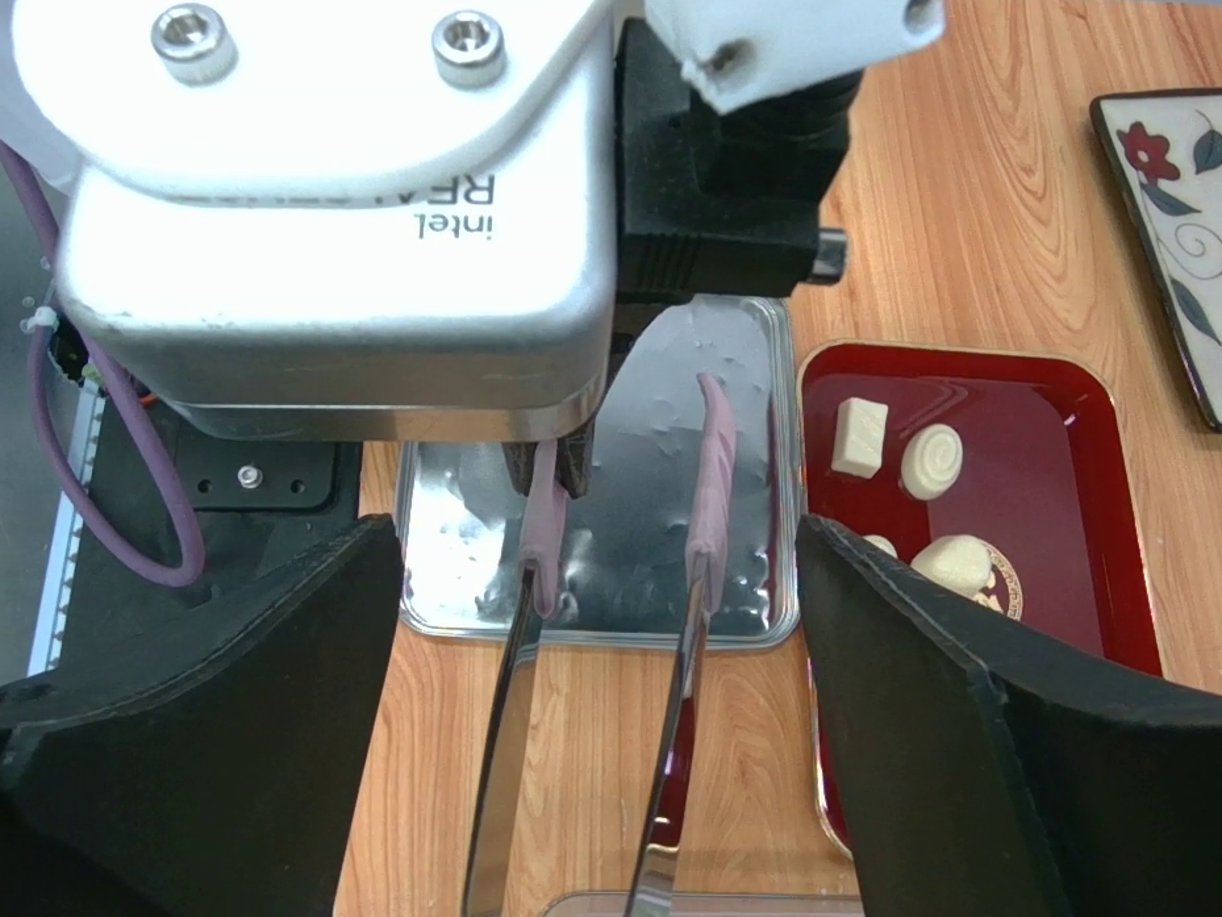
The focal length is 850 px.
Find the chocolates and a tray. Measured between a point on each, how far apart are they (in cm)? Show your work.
Chocolates: pixel (933, 459), depth ≈ 40.8 cm
Tray: pixel (1084, 562), depth ≈ 41.3 cm
Difference across the image ≈ 9.2 cm
Depth difference = 41.3 - 40.8 = 0.5 cm
Straight-line distance = √(difference across the image² + depth difference²) = √(9.2² + 0.5²) = 9.2 cm
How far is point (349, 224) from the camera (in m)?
0.065
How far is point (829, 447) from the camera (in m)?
0.421
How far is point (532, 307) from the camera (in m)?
0.064
